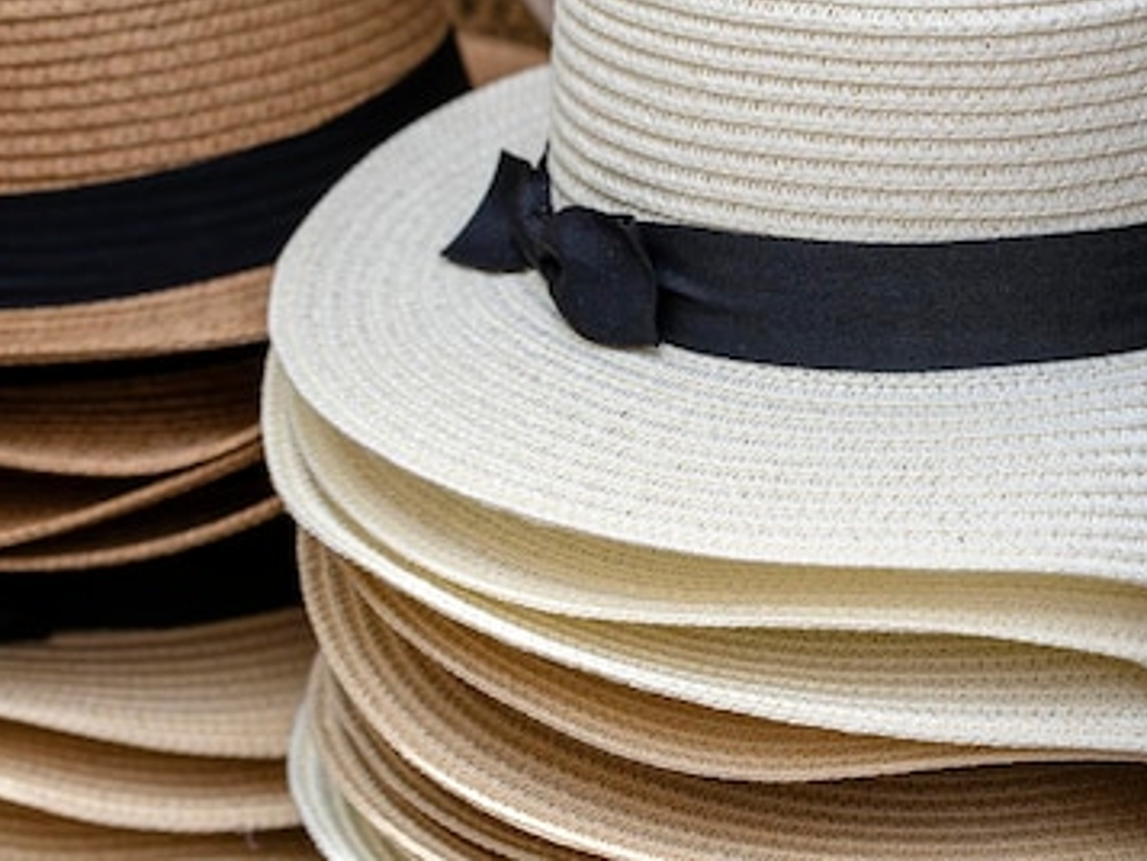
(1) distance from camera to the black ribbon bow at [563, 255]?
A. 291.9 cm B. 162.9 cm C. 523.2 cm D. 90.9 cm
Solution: D. 90.9 cm
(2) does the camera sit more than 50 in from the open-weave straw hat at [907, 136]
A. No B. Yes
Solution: A. No
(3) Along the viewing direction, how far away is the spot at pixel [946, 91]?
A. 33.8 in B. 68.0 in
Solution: A. 33.8 in
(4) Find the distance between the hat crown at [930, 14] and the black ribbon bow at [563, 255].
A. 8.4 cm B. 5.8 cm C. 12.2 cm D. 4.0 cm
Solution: C. 12.2 cm
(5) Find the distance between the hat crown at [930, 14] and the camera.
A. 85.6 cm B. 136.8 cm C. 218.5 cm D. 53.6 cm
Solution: A. 85.6 cm
